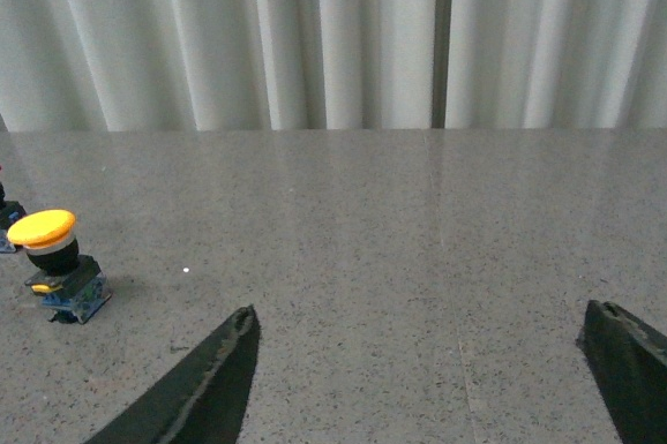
**Am I to the right of the yellow button at <39, 230>, meaning I should slide left?
[1] Yes
[2] No**
1

**Project the fingertip-to-yellow button at <39, 230> vector onto the approach axis: how long is it?
[1] 12 cm
[2] 17 cm
[3] 8 cm**
2

